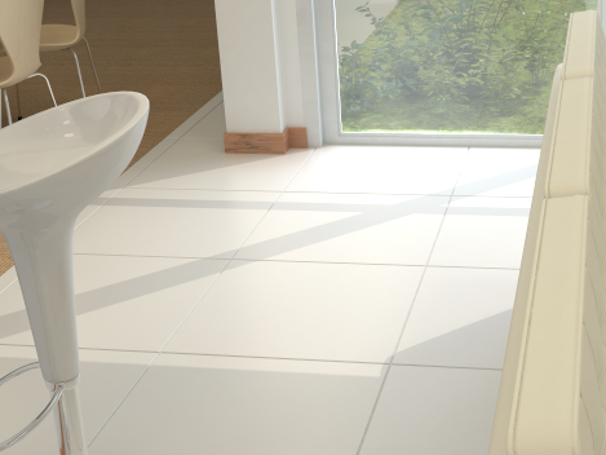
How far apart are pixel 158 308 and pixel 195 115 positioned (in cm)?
228

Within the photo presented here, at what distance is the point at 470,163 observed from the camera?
193 inches

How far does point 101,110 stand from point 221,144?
3.01 metres

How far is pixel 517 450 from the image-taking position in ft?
3.96

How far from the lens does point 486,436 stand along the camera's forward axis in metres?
2.90

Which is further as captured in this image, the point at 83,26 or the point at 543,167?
the point at 83,26

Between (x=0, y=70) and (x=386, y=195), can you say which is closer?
(x=386, y=195)

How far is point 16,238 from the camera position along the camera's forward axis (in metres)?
2.23

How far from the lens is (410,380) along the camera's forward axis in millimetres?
3194

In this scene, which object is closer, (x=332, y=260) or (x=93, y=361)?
(x=93, y=361)

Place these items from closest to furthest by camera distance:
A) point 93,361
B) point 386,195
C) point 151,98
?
1. point 93,361
2. point 386,195
3. point 151,98

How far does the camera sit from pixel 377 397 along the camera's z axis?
3.13m

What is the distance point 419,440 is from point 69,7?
6.87m

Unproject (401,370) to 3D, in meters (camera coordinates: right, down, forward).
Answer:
(0.28, 0.41, 3.25)

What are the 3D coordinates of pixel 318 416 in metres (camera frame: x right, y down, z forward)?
(0.04, 0.50, 3.05)

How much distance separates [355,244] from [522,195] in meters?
0.79

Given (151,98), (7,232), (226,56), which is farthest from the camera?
(151,98)

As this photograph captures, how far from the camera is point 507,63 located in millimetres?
4947

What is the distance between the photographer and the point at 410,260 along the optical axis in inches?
156

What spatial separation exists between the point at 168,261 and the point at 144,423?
1.09m

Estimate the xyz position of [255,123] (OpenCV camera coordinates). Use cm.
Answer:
(-21, -47, 518)

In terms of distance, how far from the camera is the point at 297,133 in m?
5.23

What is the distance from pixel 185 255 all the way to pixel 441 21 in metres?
1.63
